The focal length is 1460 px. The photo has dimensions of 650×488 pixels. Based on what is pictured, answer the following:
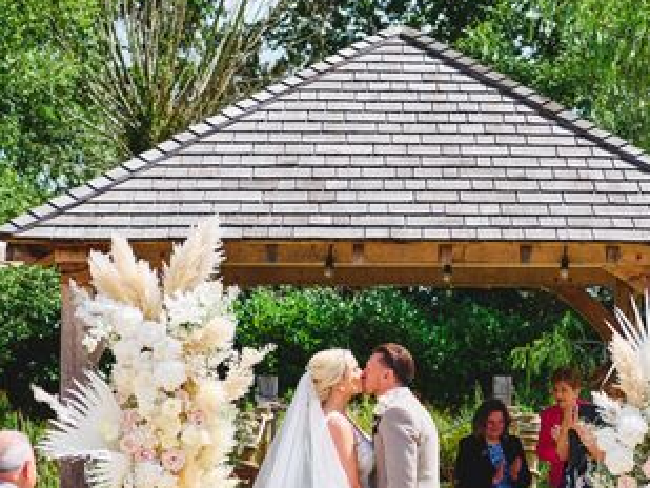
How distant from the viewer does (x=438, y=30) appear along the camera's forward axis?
102 ft

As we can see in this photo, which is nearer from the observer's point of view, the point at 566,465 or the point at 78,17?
the point at 566,465

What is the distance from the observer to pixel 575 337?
59.2 ft

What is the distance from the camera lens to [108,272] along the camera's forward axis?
778cm

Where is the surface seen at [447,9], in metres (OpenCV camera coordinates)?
(2.59, -4.95, 31.22)

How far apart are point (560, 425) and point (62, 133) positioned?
45.4ft

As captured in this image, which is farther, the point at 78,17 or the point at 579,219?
the point at 78,17

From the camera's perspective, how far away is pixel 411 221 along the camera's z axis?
8.91 metres

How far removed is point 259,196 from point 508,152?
173 cm

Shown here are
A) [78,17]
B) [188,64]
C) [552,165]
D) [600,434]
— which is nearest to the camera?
[600,434]

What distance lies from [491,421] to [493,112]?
7.81ft

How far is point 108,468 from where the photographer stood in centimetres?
770

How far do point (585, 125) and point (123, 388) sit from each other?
160 inches

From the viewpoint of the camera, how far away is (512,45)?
28651mm

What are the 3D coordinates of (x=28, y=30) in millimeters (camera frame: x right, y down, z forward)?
(-3925, -2818, 19780)

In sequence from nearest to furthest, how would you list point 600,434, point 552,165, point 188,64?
point 600,434 → point 552,165 → point 188,64

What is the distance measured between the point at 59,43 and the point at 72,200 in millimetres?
13448

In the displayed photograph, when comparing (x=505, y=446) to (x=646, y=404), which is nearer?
(x=646, y=404)

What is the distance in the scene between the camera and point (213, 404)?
7660 millimetres

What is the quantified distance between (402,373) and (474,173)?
2.61 metres

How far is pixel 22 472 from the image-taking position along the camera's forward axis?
19.4ft

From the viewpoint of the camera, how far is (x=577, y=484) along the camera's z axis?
29.3 ft

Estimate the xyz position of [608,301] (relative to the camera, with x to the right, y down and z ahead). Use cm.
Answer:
(454, 92, 2315)
